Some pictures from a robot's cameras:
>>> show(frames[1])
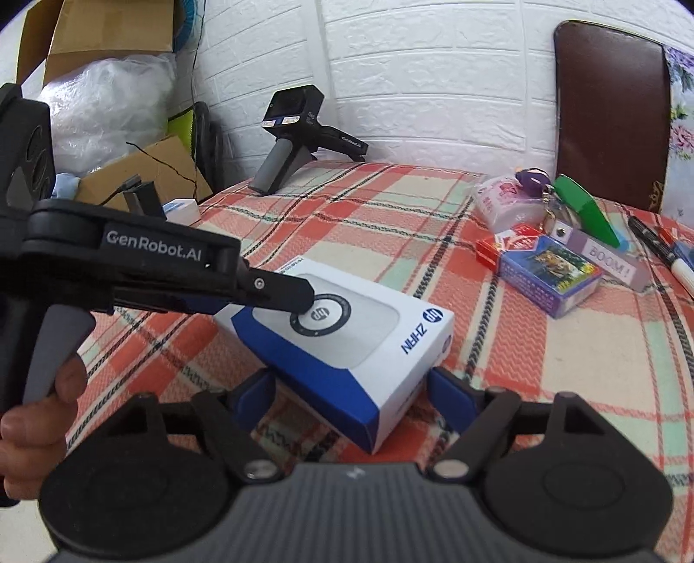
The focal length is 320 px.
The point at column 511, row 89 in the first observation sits 343 mm from the camera.
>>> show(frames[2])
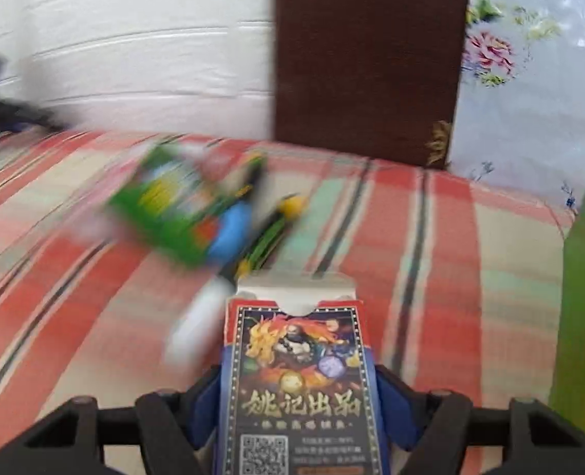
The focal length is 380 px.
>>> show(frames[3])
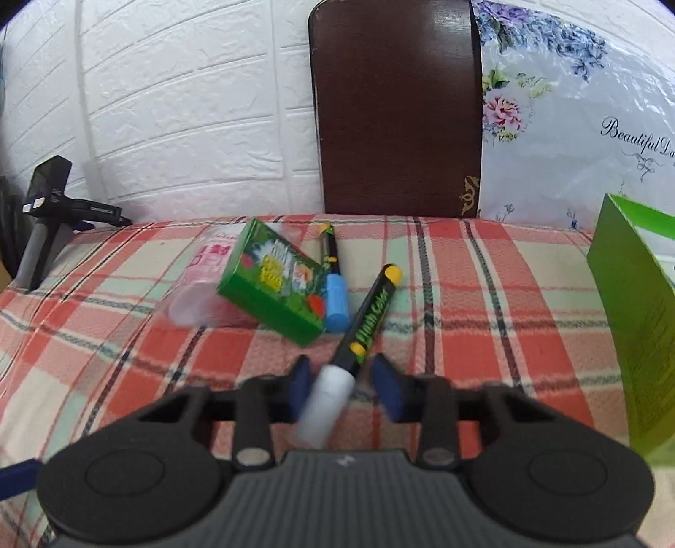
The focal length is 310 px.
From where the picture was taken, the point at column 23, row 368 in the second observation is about 153 mm away.
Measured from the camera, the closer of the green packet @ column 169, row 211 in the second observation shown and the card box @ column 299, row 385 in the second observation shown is the card box.
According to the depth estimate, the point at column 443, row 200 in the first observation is 339 mm from the camera.
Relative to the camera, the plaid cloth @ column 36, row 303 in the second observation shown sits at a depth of 190 mm.
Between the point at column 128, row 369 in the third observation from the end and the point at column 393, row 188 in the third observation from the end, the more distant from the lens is the point at column 393, row 188 in the third observation from the end.
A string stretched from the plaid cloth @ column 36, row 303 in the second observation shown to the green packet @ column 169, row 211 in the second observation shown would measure 101 mm.
